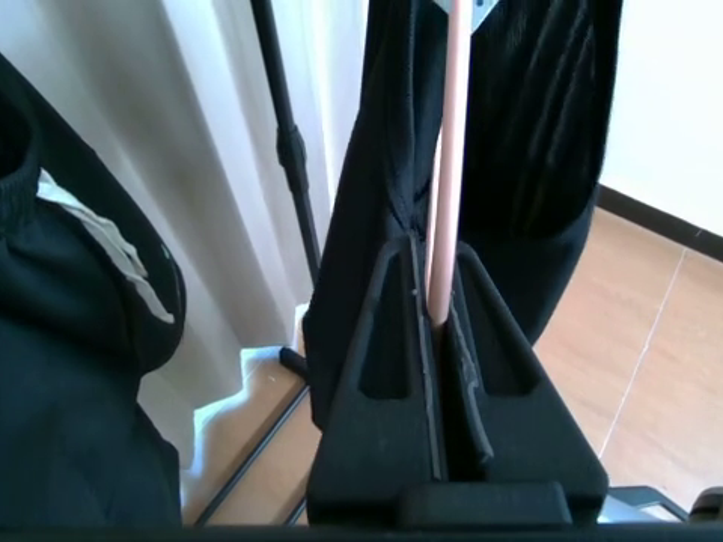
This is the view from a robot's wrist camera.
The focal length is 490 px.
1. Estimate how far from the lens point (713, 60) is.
1.122 m.
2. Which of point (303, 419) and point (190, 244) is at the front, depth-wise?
Point (190, 244) is closer.
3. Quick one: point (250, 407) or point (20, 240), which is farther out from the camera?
Point (250, 407) is the farther one.
